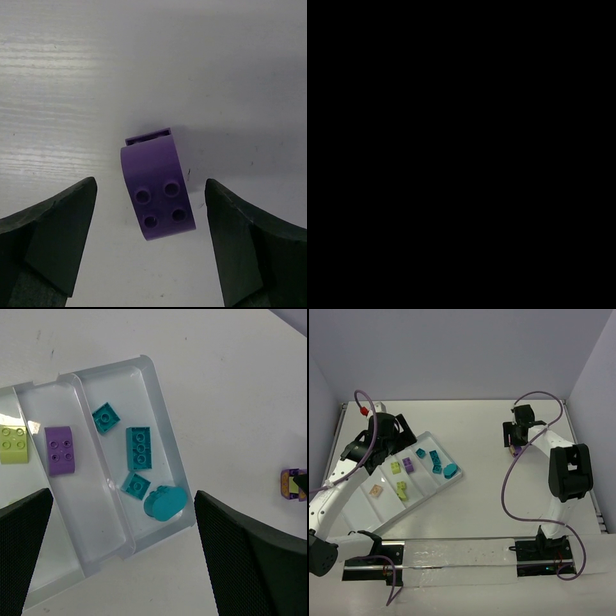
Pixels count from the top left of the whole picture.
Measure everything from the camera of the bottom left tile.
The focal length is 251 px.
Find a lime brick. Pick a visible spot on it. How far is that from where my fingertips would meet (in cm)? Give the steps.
Where the fingertips would meet: pixel (122, 494), depth ≈ 14.9 cm
Lime brick: pixel (13, 444), depth ≈ 30.8 cm
Forward = object depth - fingertip depth = 30.8 - 14.9 = 15.9 cm
Right of the fingertips ≈ -14.0 cm
Down from the fingertips ≈ -4.2 cm
Straight-line distance = √(forward² + right² + down²) = √(15.9² + (-14.0)² + (-4.2)²) = 21.6 cm
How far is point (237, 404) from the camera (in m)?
0.468
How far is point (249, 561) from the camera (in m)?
0.084
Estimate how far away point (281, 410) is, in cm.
51.2
